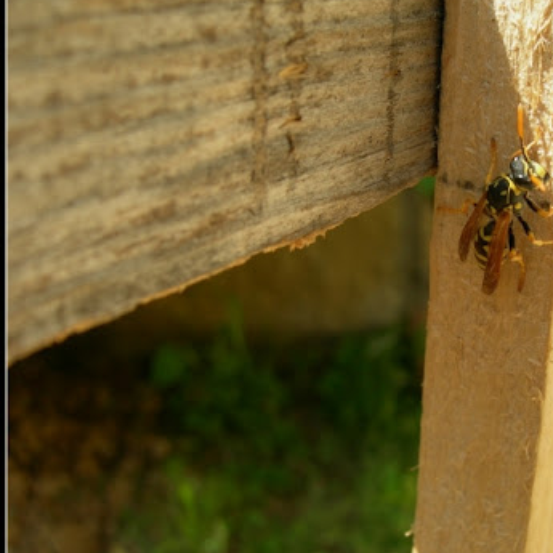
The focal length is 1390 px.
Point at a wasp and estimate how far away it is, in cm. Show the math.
Location: (505, 212)
Endpoints: (483, 290), (521, 104)
Apparent size = sqrt((521 - 483)**2 + (290 - 104)**2) = 190 px
Real size ~ 2.4 cm
Depth = focal length * real size / apparent size = 1390 * 2.4 / 190 = 17.6 cm
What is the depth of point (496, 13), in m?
0.162
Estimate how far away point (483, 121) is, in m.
0.167
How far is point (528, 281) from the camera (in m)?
0.171
